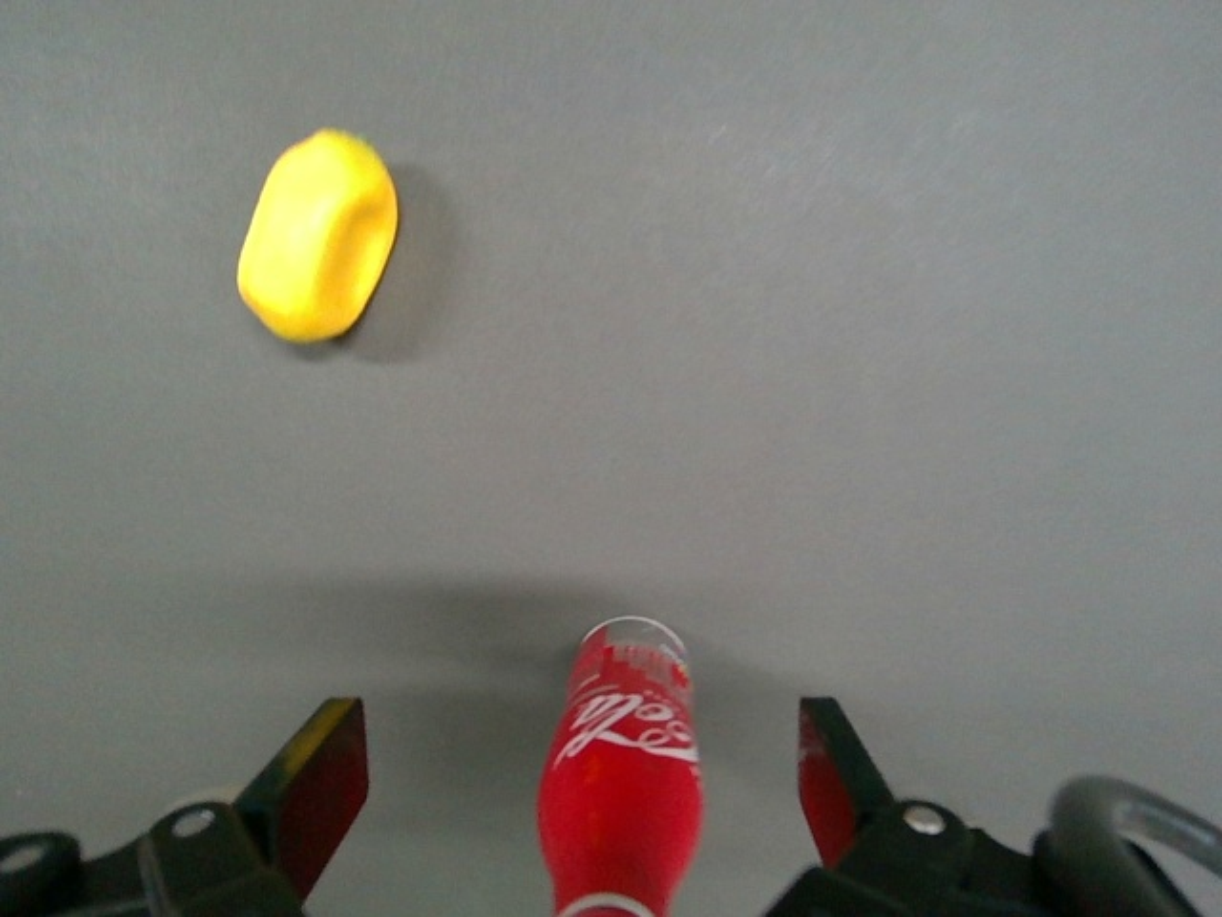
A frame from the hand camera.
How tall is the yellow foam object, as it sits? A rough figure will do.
It's 5 centimeters tall.

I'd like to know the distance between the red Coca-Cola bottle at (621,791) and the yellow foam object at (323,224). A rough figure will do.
About 22 centimeters.

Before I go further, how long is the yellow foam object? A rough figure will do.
Somewhere around 8 centimeters.

